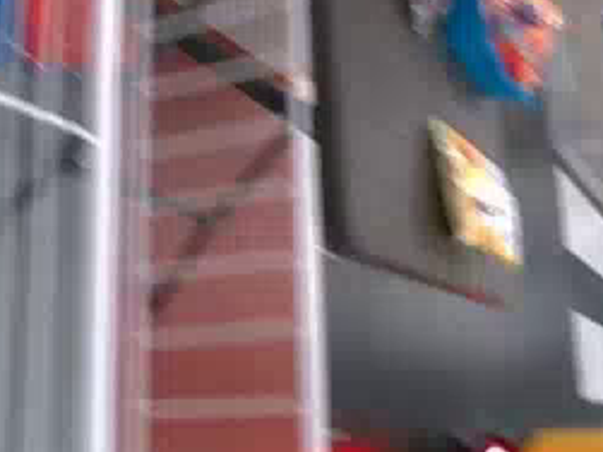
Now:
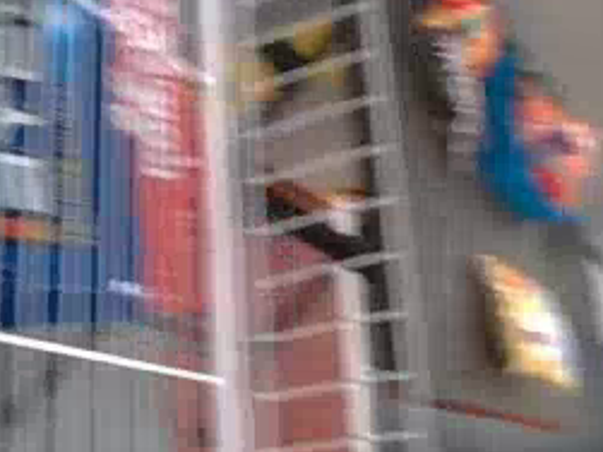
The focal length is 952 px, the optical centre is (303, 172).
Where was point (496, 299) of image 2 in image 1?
[448, 164]
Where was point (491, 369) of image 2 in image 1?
[438, 235]
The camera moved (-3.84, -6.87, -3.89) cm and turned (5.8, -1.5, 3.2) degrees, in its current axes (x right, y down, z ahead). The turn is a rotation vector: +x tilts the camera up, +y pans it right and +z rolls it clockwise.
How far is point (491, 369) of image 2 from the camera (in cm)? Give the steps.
Same point in image 1: (438, 235)
Lens distortion: small
Without the rotation = (438, 235) rotated by (-5.8, 1.5, -3.2) degrees = (471, 325)
Parallax in y = 325 - 369 = -44 px
Pixels from centre = 325 - 172 = 153 px
Depth = (focal length · move down - pixels from centre · move ahead) / parallax = (952 · (-6.87) - 153 · (-3.89)) / (-44) = (-6540.24 - (-595.17)) / (-44) = -5945.07 / (-44) = 135.1 cm
